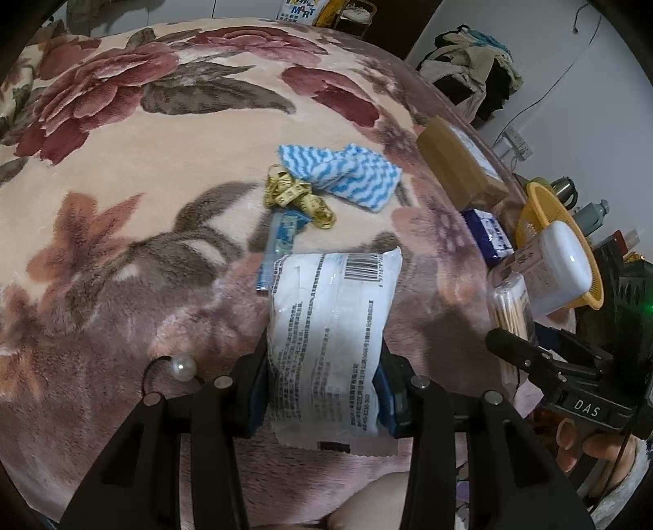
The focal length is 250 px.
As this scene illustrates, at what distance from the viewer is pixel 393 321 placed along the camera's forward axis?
235 millimetres

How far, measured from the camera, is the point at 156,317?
169 millimetres

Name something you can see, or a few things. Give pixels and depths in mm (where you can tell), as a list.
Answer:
- orange basket [543, 203]
- coiled yellow tape measure [297, 195]: 213 mm
- pearl bead [183, 367]: 164 mm
- white plastic packet [332, 338]: 91 mm
- blue-white wavy cloth [347, 175]: 249 mm
- floral blanket [122, 171]: 213 mm

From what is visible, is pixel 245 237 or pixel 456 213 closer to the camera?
pixel 245 237

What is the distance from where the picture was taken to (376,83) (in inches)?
18.13

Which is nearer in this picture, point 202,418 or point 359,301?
point 202,418

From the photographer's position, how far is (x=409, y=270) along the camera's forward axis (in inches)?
10.35

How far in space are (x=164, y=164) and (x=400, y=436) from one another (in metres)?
0.325

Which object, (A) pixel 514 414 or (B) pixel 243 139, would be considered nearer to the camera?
(A) pixel 514 414

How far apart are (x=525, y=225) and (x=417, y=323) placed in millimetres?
320

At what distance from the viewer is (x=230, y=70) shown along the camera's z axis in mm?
344

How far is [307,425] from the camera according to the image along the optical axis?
8.8 cm

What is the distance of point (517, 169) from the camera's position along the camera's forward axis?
4.058 feet

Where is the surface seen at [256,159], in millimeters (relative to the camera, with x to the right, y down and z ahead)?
(-76, -125, 251)

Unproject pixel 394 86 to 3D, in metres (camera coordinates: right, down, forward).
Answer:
(0.172, -0.468, 0.488)

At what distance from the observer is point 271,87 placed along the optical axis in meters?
0.339

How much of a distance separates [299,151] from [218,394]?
26.7 centimetres

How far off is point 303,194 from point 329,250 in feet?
0.193
